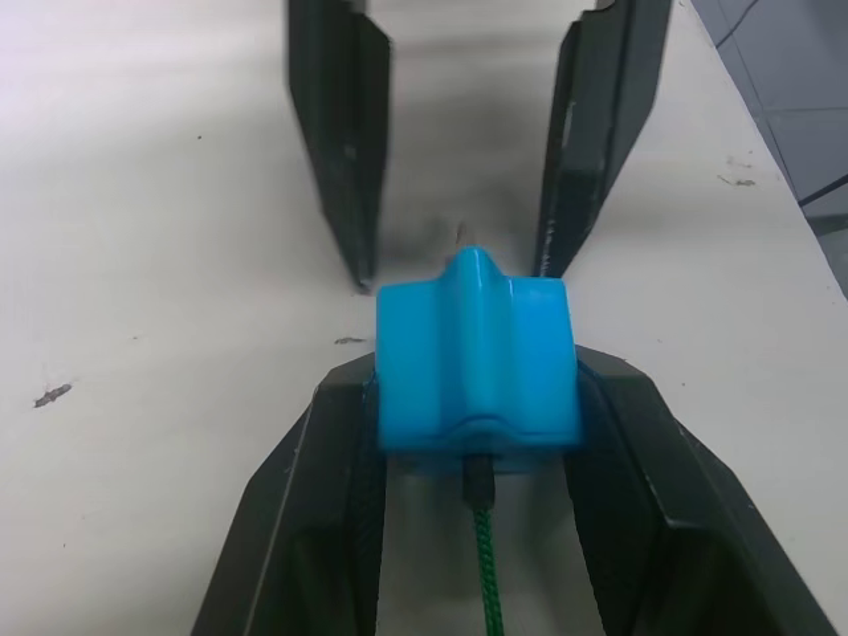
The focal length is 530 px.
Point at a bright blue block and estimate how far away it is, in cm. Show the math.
Location: (475, 341)
Edge pixels: (472, 248), (480, 452)
Apparent span = sqrt((480 - 472)**2 + (452 - 248)**2) = 204 px
Real span ~ 3.1 cm
Distance = focal length * real span / apparent span = 530 * 3.1 / 204 = 8.1 cm
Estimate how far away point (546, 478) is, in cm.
9.4
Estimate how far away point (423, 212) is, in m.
0.122
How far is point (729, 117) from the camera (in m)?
0.135
